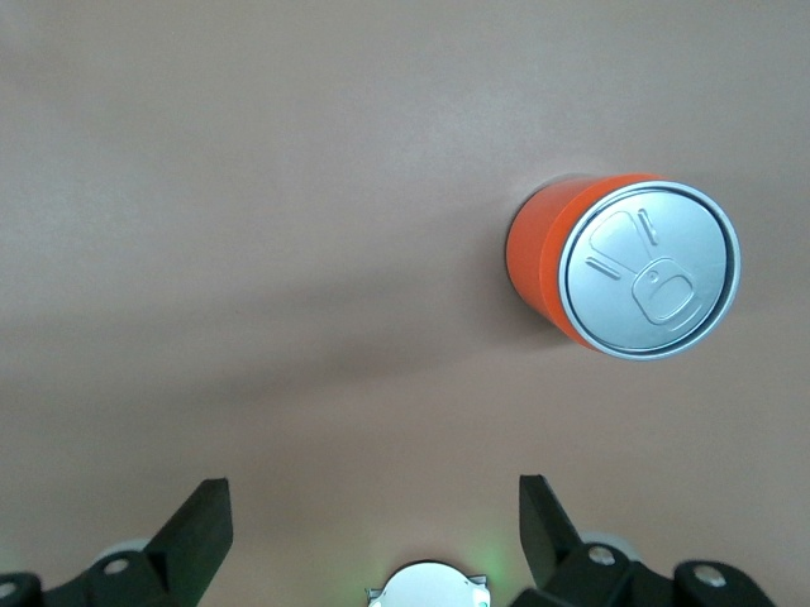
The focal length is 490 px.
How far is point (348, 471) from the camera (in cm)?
70.8
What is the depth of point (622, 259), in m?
0.432
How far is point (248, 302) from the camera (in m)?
0.652
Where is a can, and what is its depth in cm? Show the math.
Position in the image: (628, 259)
Edge pixels: (594, 347), (651, 175)
Size in the image = √((651 − 594)² + (347 − 175)²) = 181 px
Actual size ≈ 16.0 cm
Distance from the camera = focal length × actual size / size in the image = 490 × 16.0 / 181 = 43.3 cm
